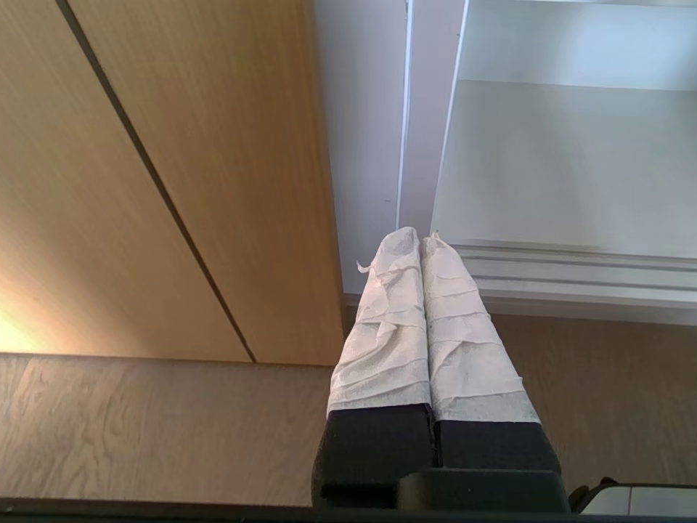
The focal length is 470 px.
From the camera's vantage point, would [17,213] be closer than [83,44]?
No

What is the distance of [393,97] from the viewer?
1.588ft

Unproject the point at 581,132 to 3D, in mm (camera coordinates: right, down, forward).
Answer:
(512, -283, 1026)

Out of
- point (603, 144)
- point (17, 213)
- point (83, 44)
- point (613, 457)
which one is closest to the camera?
point (83, 44)

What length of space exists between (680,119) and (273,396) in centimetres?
106.0

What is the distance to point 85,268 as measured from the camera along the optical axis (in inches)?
22.53

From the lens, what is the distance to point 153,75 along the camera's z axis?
0.347 meters

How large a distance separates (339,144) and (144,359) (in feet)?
1.746

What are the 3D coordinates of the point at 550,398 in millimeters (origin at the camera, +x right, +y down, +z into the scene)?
(336, 228, 776)

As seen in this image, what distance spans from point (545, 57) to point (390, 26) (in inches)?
31.92

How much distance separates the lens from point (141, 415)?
78.2 cm

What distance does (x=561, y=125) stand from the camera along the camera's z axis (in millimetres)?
1039

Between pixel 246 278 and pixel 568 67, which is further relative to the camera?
pixel 568 67

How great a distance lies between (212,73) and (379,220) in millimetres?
346

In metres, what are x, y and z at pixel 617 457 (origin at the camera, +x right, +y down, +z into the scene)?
(0.420, 0.306, 0.721)

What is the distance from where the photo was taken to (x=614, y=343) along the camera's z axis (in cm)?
82.5

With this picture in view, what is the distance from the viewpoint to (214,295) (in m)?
0.610

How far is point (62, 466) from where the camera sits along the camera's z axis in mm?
749

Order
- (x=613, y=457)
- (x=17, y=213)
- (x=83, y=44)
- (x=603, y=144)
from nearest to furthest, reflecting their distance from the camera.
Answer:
1. (x=83, y=44)
2. (x=17, y=213)
3. (x=613, y=457)
4. (x=603, y=144)

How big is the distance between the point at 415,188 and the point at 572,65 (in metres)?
0.729

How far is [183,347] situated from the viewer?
753mm

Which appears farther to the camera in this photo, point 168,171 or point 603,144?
point 603,144

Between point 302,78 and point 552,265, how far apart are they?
64.9 cm
